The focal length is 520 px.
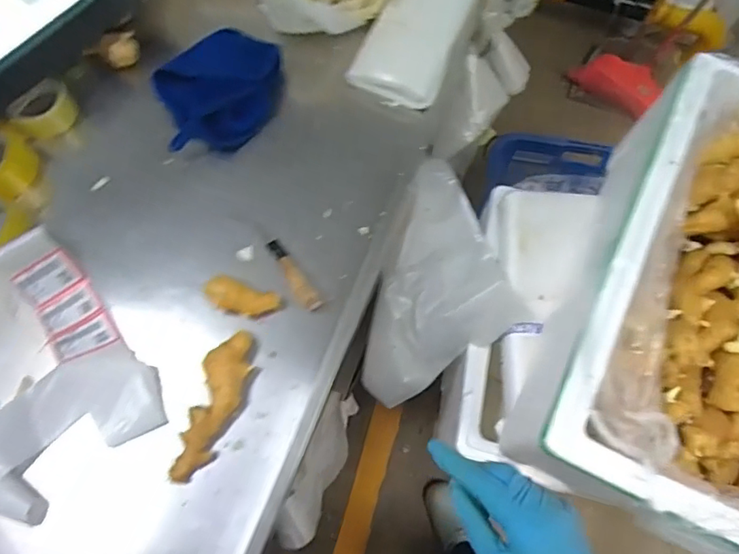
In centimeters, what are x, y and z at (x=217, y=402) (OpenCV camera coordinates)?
(-17.7, 14.7, 60.4)

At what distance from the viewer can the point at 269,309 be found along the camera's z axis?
670 millimetres

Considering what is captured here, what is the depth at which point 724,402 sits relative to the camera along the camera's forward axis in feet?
1.985

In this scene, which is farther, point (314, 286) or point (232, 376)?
point (314, 286)

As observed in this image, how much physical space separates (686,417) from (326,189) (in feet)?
1.741

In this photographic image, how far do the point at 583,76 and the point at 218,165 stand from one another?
147.1 centimetres

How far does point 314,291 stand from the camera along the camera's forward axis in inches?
26.78

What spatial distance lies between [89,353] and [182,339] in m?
0.109

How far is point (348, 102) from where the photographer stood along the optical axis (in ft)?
2.840

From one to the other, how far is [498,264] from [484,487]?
19.20 inches

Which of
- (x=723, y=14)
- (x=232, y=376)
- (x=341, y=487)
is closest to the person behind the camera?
(x=232, y=376)

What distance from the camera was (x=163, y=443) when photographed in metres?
0.608

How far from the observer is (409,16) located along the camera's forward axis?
0.793 m

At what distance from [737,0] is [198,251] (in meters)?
1.870

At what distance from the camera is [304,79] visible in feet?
2.733

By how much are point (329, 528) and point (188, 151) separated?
985 millimetres

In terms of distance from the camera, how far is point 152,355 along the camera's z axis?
2.136ft

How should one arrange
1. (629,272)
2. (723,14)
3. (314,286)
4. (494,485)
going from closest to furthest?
(494,485) < (629,272) < (314,286) < (723,14)

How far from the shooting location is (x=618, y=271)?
1.807 feet

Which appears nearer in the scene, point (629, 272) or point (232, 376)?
point (629, 272)

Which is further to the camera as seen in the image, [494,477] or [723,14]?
[723,14]

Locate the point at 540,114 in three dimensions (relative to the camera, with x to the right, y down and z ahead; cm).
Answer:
(58.3, -55.6, 177.0)

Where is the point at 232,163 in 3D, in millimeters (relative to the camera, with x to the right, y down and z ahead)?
(-194, -161, 735)
